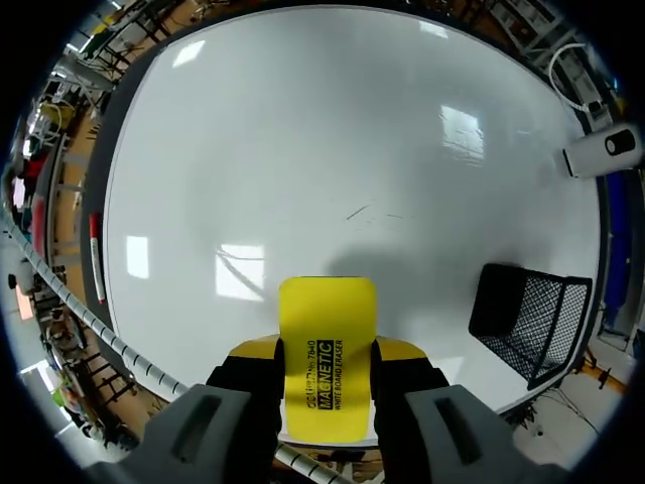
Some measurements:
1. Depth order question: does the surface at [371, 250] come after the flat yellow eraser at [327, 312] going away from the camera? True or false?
true
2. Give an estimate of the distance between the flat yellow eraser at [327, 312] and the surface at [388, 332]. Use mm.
approximately 97 mm
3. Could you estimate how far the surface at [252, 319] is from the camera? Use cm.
approximately 17.1 cm
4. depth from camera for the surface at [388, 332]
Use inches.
approximately 6.5 in
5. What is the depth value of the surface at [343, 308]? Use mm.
approximately 96 mm
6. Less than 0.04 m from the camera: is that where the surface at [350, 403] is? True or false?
false
